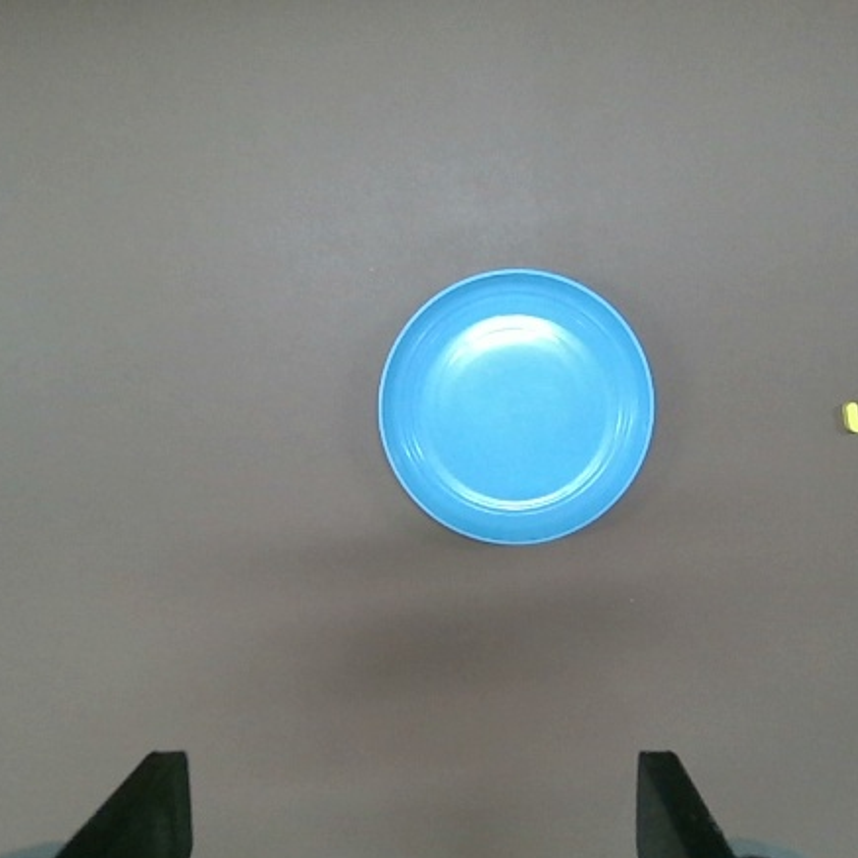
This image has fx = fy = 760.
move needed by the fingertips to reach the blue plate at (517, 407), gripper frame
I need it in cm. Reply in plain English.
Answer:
Estimate: 4.9 centimeters to the right, 8.0 centimeters up and 40.8 centimeters forward.
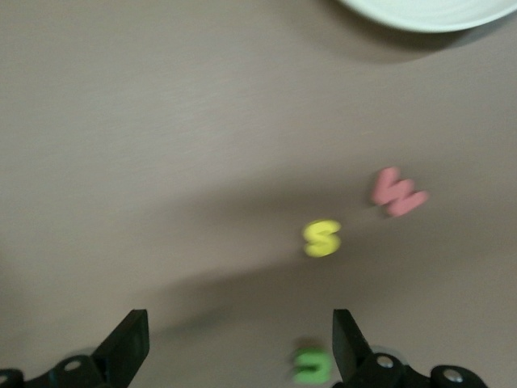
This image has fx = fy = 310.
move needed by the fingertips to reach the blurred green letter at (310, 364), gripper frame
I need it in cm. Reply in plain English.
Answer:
Estimate: 4.7 centimeters to the right, 6.9 centimeters down and 6.3 centimeters forward.
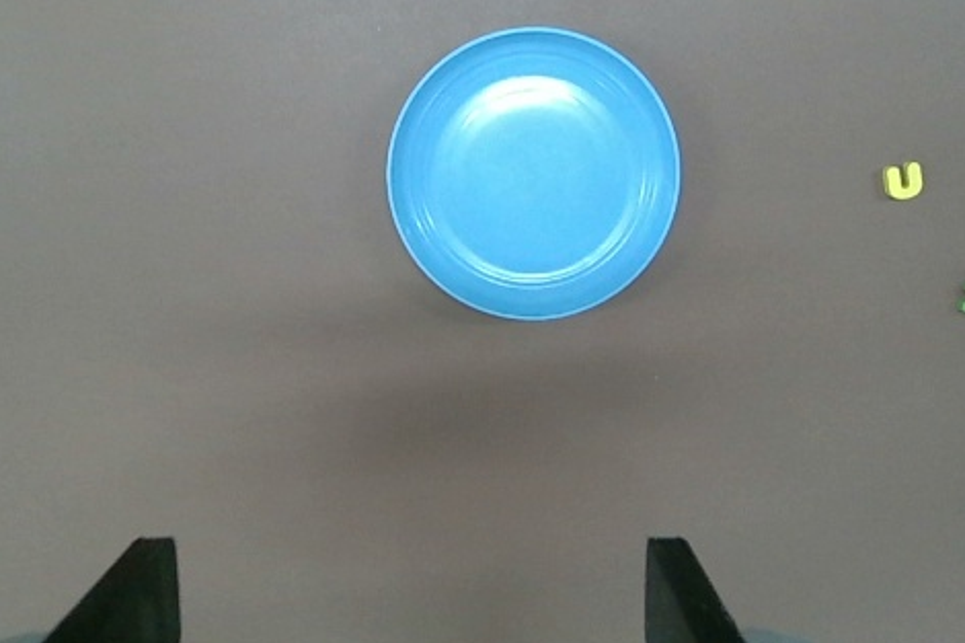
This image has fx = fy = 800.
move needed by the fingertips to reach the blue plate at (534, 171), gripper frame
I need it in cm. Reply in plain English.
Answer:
Estimate: 5.9 centimeters to the right, 8.5 centimeters up and 39.9 centimeters forward.
